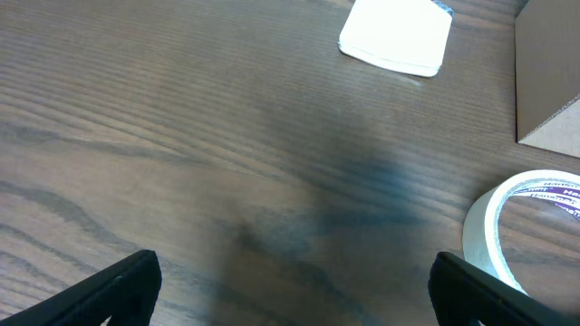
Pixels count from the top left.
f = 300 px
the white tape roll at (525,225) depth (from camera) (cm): 17.8
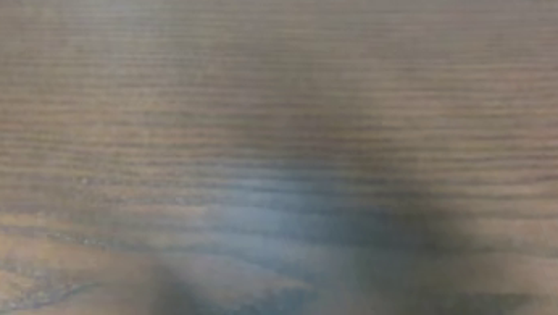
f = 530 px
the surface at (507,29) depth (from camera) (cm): 27.3
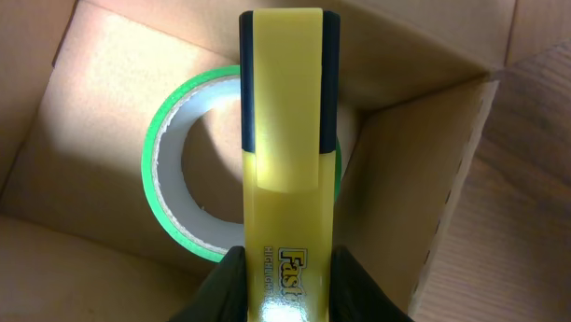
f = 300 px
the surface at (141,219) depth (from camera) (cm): 17.7
